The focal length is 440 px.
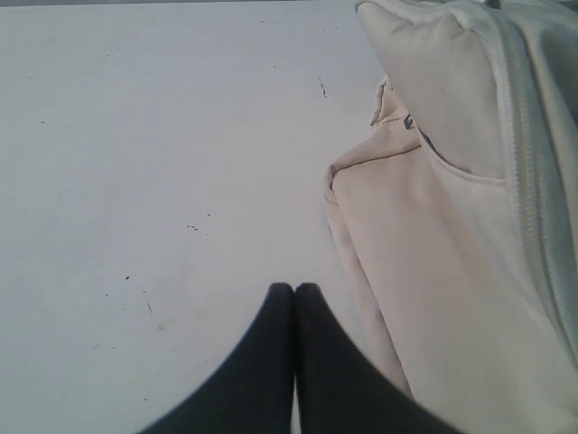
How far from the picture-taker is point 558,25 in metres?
0.152

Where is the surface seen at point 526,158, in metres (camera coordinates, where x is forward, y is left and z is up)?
(0.136, -0.072, 0.012)

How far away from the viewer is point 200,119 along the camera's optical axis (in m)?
0.426

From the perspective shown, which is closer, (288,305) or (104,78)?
(288,305)

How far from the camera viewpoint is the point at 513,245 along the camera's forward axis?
14.9 cm

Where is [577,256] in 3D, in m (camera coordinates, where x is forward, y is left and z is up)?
(0.136, -0.088, -0.018)

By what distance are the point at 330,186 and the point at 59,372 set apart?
8.27 inches

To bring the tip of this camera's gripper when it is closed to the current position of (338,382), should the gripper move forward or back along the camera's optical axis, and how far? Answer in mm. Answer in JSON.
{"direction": "back", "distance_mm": 47}

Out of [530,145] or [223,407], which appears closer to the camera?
[223,407]

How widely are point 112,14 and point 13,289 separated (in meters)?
0.455

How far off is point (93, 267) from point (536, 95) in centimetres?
26.9

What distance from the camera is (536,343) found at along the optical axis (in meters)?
0.218

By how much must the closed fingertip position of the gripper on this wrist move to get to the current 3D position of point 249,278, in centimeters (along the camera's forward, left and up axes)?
(16.8, 2.6, -2.1)

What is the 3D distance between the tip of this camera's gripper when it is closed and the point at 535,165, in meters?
0.085

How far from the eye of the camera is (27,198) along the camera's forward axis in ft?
1.126

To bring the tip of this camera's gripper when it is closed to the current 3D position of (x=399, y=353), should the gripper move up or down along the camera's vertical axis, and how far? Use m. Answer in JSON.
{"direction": "down", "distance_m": 0.052}

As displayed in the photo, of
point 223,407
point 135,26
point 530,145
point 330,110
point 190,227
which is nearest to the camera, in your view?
point 223,407

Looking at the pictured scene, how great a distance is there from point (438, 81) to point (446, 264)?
135 mm

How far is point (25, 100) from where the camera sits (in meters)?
0.448

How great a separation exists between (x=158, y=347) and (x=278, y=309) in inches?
7.08

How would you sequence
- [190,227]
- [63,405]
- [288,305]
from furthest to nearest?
1. [190,227]
2. [63,405]
3. [288,305]

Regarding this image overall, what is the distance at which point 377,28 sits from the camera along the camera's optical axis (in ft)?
0.726

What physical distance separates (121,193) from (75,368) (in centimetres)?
14.2

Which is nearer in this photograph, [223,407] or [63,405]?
[223,407]

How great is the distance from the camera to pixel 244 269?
29.3cm

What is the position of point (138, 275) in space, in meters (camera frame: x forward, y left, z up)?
(0.290, 0.097, -0.051)

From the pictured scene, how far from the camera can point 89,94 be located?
459 mm
